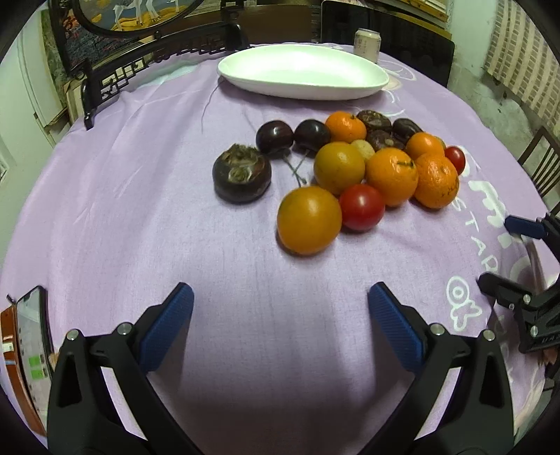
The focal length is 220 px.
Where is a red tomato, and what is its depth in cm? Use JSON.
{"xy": [362, 204], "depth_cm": 11.7}
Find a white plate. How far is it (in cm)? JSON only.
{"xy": [302, 71], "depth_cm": 29.0}
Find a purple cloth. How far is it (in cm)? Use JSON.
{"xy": [282, 364], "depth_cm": 9.1}
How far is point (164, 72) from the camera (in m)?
0.347
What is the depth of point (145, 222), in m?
0.135
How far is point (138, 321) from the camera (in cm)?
6.8
